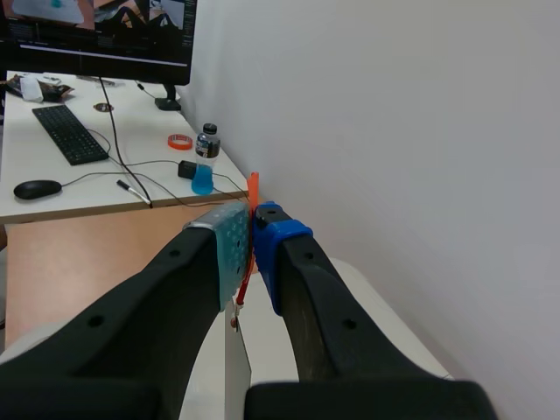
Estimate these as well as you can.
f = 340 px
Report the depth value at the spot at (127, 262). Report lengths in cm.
~80.0 centimeters
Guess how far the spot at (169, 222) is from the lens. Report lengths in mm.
~947 millimeters
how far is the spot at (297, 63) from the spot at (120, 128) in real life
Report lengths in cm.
~74.7 centimeters
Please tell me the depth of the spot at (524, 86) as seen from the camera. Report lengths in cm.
~50.2 centimeters
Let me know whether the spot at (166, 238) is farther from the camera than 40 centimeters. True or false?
true
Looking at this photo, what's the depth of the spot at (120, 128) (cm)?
~127.2 centimeters
